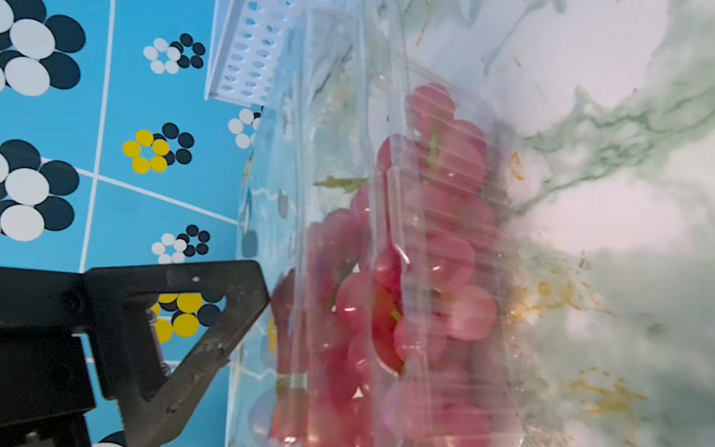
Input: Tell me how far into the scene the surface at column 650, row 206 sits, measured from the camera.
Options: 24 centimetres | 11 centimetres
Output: 11 centimetres
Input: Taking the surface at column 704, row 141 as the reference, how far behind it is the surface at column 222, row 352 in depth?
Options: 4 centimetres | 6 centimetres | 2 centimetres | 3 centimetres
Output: 6 centimetres
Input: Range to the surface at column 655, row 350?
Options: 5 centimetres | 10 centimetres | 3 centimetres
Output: 10 centimetres
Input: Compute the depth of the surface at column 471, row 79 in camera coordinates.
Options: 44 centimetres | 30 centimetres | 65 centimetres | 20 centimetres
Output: 20 centimetres
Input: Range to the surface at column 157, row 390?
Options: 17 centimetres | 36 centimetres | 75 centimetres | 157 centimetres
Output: 17 centimetres
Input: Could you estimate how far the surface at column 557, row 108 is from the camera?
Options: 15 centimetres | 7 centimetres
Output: 15 centimetres
